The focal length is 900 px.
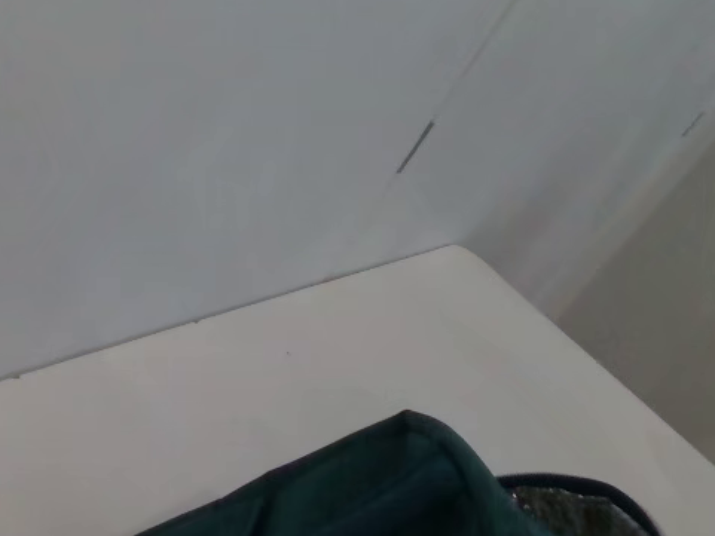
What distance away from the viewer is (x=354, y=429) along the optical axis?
56.6cm

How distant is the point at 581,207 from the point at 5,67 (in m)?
0.941

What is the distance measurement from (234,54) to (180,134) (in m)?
0.044

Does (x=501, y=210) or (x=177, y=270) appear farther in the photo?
(x=501, y=210)

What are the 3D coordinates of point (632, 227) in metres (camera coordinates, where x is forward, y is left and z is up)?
(1.644, -0.485, 0.072)

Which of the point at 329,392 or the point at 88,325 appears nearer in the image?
the point at 88,325

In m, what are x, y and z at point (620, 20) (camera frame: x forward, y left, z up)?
(0.721, -0.204, 0.194)

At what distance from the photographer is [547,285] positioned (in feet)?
4.646

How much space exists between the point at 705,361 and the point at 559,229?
2.386 ft

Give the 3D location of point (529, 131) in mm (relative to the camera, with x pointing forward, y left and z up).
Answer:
(768, -144, 115)

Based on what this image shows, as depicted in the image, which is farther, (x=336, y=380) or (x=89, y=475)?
(x=336, y=380)

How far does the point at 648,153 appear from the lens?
121.4 cm

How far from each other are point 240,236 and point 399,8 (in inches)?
6.16

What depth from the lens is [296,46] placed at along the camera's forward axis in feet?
1.380

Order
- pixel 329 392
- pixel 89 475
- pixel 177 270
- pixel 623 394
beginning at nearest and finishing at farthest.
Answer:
1. pixel 89 475
2. pixel 177 270
3. pixel 329 392
4. pixel 623 394

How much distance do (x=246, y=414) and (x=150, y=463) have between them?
0.257ft

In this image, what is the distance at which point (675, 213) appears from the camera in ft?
5.574

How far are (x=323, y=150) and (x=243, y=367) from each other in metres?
0.142

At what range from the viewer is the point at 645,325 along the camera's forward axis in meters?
1.772

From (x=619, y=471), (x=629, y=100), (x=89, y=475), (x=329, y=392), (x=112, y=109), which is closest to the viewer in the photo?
(x=112, y=109)

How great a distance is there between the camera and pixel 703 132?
144.1 centimetres

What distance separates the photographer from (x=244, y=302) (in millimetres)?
596

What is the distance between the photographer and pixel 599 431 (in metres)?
0.732
